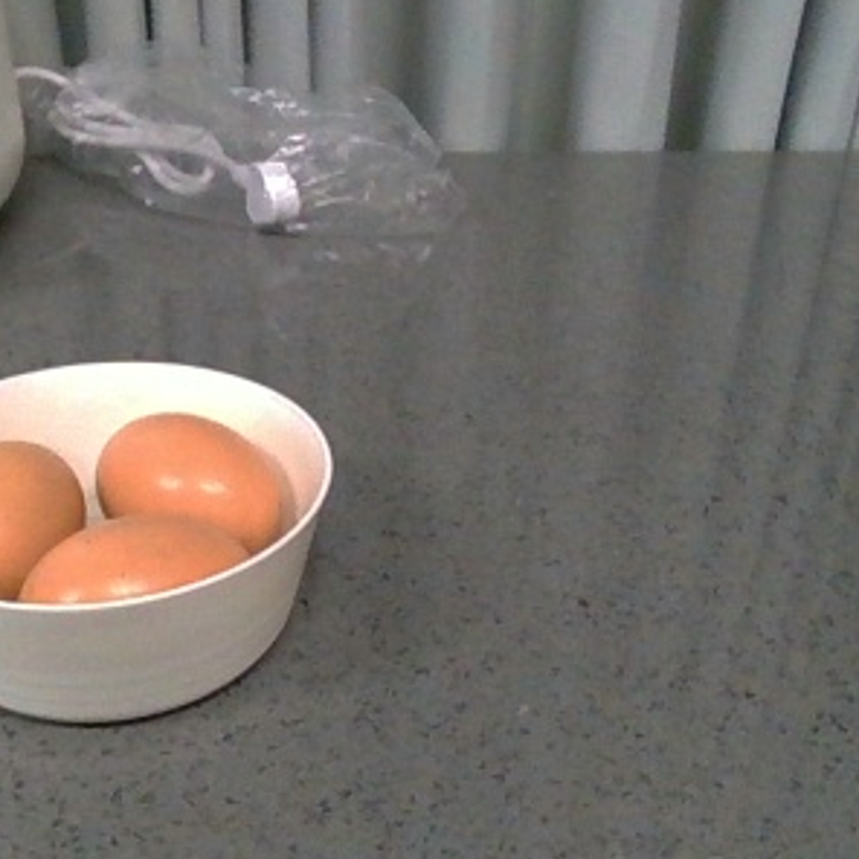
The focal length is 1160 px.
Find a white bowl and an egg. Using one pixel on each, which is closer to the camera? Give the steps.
White bowl: at (117, 660), depth ≈ 25.5 cm
Egg: at (166, 462), depth ≈ 30.7 cm
Compare the depths: 25.5 < 30.7
Answer: white bowl
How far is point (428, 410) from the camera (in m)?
0.416
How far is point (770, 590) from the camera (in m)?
0.320
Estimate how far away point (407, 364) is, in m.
0.451
